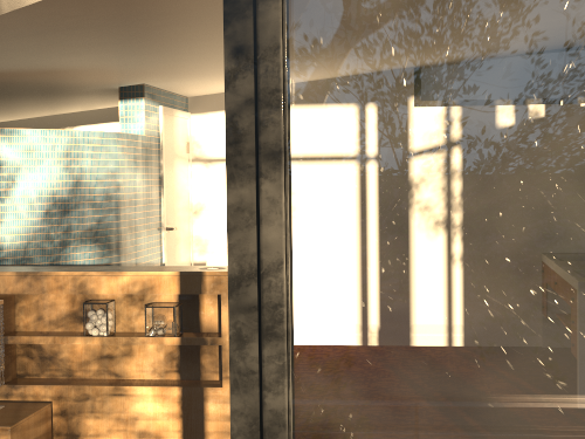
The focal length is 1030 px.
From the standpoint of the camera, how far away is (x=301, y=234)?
1953mm

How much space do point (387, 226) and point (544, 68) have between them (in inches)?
16.0

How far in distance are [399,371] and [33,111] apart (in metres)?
7.05

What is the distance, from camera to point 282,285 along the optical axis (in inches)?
77.0

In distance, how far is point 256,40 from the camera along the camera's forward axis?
1.94 meters

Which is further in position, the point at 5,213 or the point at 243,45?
the point at 5,213

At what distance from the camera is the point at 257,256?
6.62ft

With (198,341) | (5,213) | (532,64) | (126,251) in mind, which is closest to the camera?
(532,64)

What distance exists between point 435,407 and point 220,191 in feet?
22.7

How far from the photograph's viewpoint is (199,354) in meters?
5.20

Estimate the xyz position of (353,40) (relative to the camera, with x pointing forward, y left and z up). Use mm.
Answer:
(1923, -115, 333)

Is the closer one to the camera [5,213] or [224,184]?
[5,213]

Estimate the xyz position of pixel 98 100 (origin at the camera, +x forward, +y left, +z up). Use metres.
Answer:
(8.20, 1.53, 0.94)

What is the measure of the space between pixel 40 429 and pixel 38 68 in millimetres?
2293

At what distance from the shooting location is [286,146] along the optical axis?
1.95m

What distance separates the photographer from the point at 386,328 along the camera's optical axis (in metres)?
1.94

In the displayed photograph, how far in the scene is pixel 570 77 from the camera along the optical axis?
1.87 m

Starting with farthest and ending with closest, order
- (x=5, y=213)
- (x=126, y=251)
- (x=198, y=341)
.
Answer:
(x=126, y=251), (x=5, y=213), (x=198, y=341)

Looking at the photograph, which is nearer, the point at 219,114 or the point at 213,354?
the point at 213,354

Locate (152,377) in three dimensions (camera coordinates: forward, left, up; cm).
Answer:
(524, 71, -80)

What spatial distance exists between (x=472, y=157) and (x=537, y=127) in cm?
13

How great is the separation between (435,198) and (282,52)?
0.40 meters

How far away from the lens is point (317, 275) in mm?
1953
